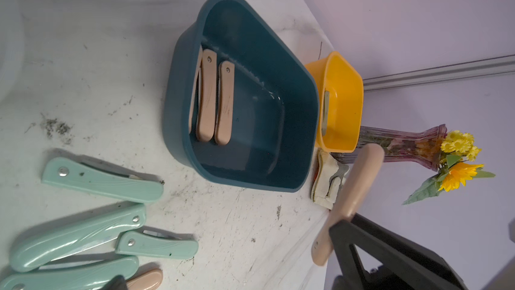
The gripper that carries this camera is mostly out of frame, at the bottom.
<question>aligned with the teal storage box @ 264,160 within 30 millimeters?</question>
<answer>no</answer>
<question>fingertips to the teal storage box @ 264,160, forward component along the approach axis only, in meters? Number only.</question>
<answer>0.255</answer>
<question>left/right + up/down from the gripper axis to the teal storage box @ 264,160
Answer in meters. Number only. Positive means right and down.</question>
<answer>0.054, 0.051</answer>
